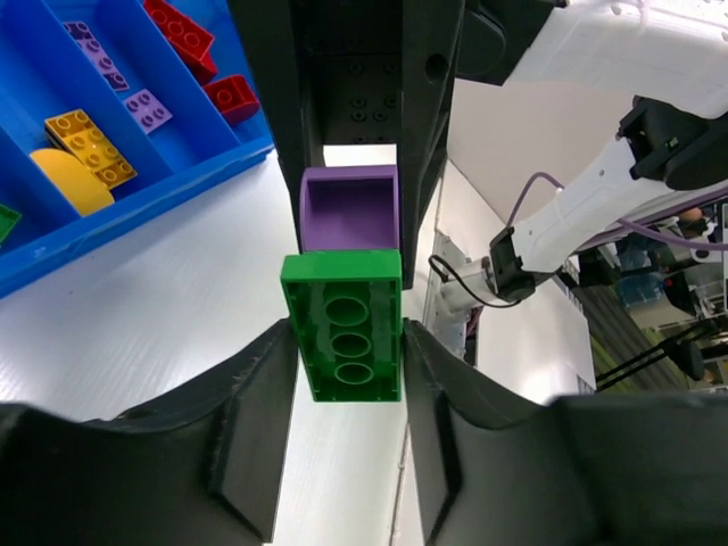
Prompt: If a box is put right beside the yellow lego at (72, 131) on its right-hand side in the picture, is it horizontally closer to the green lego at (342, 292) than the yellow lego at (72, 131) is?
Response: yes

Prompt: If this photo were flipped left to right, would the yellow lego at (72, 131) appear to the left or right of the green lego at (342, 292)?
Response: right

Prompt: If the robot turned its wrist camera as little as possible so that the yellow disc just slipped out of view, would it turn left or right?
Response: right

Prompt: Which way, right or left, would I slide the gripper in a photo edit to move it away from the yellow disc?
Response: right

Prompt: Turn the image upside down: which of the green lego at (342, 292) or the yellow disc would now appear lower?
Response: the yellow disc

